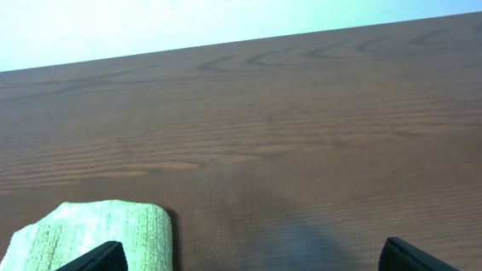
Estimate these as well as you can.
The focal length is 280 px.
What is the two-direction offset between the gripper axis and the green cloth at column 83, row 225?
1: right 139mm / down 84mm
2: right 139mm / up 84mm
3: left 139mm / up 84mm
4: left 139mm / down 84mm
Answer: 4
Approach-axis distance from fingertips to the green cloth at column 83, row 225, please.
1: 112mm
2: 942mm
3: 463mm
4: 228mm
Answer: 1
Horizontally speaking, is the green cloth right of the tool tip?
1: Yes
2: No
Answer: 2
